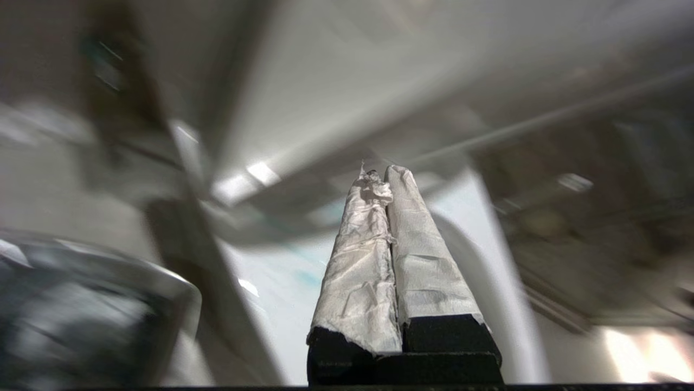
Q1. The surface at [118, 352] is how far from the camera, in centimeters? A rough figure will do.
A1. 44 cm

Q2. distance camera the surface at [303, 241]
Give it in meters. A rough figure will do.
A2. 0.40 m

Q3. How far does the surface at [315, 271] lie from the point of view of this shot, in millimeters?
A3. 401 mm

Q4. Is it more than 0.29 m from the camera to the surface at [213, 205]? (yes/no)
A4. Yes

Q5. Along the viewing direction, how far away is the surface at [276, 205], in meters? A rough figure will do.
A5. 0.40 m

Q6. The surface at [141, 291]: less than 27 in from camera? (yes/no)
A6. Yes

